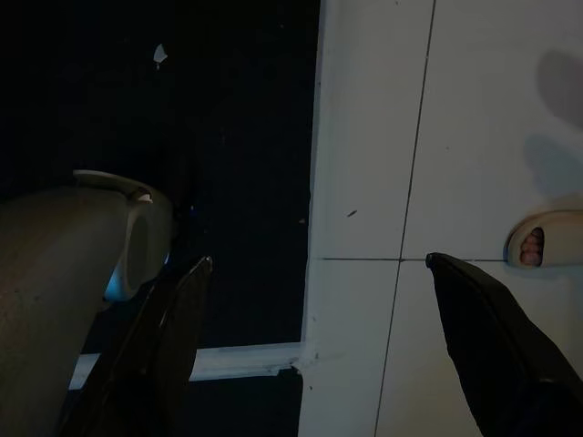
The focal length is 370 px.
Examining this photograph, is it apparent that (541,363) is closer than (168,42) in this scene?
Yes

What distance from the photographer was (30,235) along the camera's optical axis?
0.15m

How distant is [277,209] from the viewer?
0.62m

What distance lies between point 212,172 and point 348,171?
0.23 metres

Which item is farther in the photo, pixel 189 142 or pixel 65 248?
pixel 189 142

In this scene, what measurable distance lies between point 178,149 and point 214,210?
0.11 meters

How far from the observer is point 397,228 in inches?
26.74

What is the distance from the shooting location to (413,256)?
0.70m

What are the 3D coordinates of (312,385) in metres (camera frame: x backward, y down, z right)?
(-0.717, 0.336, 0.044)

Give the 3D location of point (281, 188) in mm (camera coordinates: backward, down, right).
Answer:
(-613, -41, -16)

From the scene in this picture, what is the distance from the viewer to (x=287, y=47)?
1.817 feet

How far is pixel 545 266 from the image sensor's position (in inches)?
28.19

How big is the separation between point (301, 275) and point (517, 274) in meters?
0.45

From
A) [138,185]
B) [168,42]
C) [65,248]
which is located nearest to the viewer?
[65,248]

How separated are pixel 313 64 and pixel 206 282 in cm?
52.7

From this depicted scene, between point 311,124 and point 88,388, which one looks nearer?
point 88,388

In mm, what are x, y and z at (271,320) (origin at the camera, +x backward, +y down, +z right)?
(-667, 195, -35)

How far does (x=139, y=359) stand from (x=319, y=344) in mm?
676

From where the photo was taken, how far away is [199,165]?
58.4 centimetres

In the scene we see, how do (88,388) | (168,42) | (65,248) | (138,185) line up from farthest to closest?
(168,42) > (138,185) > (65,248) > (88,388)

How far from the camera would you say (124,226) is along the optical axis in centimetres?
23.2

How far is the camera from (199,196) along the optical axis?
1.950 ft

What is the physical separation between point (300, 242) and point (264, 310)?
0.458 feet
